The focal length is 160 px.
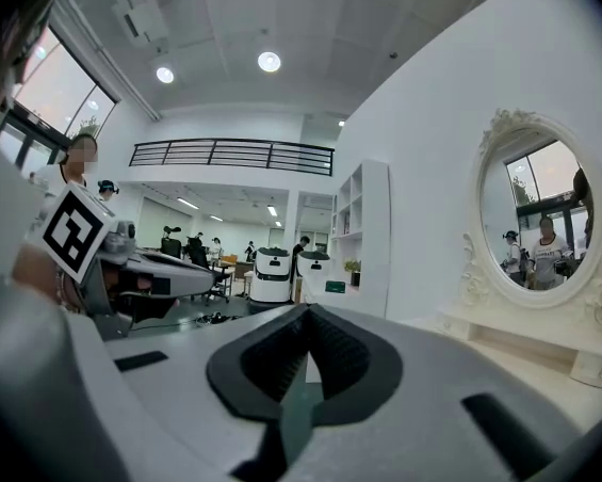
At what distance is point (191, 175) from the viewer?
3292 mm

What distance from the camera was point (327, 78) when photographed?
114.82 inches

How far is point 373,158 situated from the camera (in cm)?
154.0

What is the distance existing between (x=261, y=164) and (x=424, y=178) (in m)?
3.497

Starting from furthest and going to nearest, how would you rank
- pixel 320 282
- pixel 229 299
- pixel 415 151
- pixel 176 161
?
pixel 176 161, pixel 229 299, pixel 320 282, pixel 415 151

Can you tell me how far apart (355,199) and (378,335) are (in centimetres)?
148.9

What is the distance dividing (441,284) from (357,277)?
822 millimetres

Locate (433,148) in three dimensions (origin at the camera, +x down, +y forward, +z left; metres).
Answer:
(-0.549, 0.699, -0.809)

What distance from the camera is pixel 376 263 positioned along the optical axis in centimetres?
117.2

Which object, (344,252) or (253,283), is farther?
(253,283)

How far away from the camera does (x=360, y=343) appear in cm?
6.5

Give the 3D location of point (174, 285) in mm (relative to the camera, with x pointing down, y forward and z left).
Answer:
(50, 148, 137)

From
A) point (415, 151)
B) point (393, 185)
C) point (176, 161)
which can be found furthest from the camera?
point (176, 161)

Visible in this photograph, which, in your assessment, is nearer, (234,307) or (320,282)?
(320,282)

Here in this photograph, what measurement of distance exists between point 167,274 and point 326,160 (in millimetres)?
4215

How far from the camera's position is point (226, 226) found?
620.4cm

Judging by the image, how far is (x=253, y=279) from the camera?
8.178ft

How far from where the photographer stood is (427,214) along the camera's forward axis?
795 millimetres

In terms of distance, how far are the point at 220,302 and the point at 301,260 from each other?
1.650 metres

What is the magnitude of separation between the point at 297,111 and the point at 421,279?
194.20 inches

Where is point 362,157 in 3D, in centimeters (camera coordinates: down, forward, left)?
(-109.9, 184.6, -81.5)

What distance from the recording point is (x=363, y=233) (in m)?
1.186

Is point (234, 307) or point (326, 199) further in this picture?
point (326, 199)
